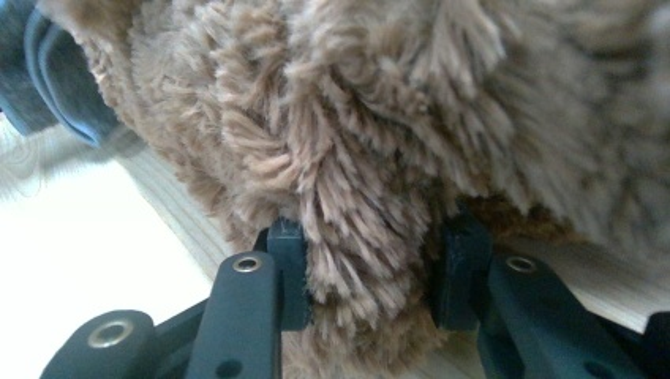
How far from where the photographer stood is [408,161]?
2.78 inches

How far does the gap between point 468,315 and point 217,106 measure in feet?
0.260

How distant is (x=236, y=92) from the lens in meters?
0.082

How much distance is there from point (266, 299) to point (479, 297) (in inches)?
1.73

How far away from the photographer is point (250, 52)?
0.256ft

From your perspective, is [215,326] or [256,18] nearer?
[215,326]

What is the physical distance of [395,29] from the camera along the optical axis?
62 millimetres

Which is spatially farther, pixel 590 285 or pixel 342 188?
pixel 590 285

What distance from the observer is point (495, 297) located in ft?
0.210

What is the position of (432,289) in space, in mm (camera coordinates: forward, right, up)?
(80, 23, -23)

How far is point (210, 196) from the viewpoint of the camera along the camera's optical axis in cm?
11.4

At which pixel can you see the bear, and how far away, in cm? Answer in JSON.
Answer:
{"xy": [356, 119], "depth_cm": 6.8}

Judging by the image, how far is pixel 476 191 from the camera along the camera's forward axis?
68 millimetres

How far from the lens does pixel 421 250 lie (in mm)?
78

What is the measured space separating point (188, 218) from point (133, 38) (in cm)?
9.7

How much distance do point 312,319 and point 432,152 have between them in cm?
4.6

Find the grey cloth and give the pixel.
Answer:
(48, 87)

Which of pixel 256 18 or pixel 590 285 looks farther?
pixel 590 285

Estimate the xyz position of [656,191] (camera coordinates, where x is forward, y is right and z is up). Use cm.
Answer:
(5.1, 4.8, 0.0)
